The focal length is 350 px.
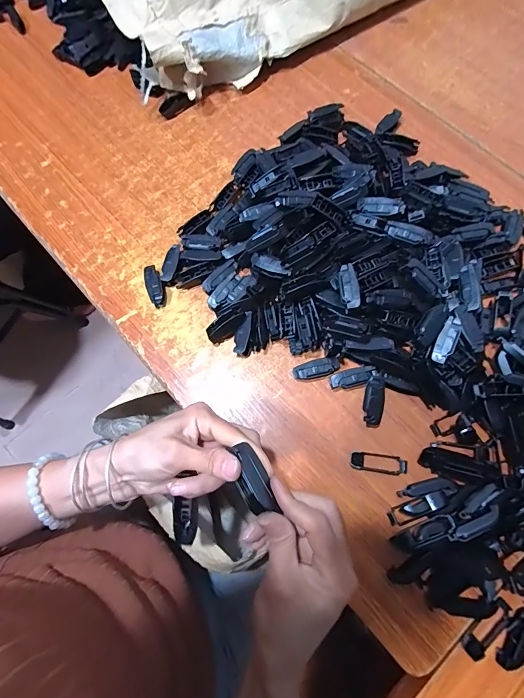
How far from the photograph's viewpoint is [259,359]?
39.1 cm

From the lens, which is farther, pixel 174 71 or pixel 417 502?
pixel 174 71

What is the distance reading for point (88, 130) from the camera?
1.582 ft

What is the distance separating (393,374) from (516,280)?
18.2cm

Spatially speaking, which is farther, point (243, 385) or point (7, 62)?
point (7, 62)

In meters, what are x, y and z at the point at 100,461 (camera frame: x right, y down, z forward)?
(-0.127, 0.088, 0.275)

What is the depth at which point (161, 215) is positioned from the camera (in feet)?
1.47

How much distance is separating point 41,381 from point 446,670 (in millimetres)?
1153

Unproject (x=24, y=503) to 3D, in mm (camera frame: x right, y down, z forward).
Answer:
(-189, 124, 280)

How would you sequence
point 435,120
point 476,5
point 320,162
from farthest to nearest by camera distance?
point 476,5 → point 435,120 → point 320,162

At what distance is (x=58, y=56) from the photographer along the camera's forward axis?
510 mm

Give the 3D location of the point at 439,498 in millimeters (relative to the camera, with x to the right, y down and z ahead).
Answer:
(166, 140, 328)

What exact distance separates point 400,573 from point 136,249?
0.45 meters

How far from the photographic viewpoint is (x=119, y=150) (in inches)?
18.73

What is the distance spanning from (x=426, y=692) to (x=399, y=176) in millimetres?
520

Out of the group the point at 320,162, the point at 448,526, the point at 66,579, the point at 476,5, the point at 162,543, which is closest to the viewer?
the point at 66,579

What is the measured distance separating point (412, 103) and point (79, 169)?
45.7 cm

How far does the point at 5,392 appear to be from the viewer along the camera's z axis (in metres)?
1.00

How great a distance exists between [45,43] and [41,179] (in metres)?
0.24

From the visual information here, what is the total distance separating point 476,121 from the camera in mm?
468

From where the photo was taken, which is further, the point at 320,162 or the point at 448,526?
the point at 320,162

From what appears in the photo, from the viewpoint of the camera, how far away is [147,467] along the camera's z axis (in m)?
0.26

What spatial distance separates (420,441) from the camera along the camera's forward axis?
0.36m
